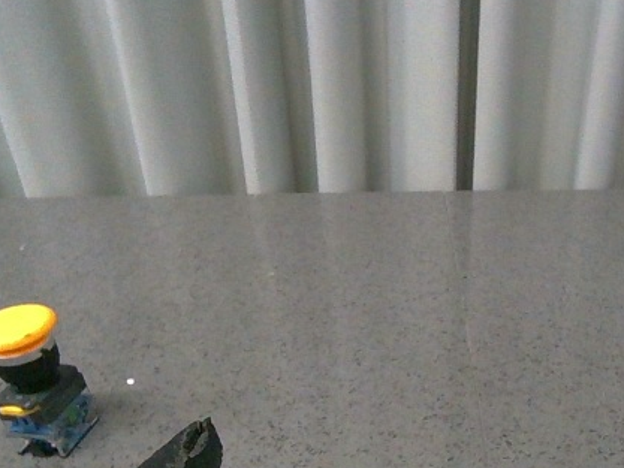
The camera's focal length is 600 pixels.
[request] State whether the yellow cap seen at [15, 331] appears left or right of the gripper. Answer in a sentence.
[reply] Horizontally, the yellow cap seen at [15, 331] is offset from the gripper to the left.
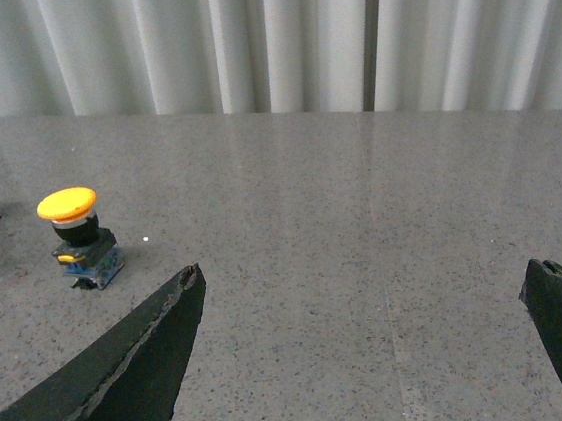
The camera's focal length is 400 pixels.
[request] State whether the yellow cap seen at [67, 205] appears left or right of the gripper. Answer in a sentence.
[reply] Horizontally, the yellow cap seen at [67, 205] is offset from the gripper to the left.
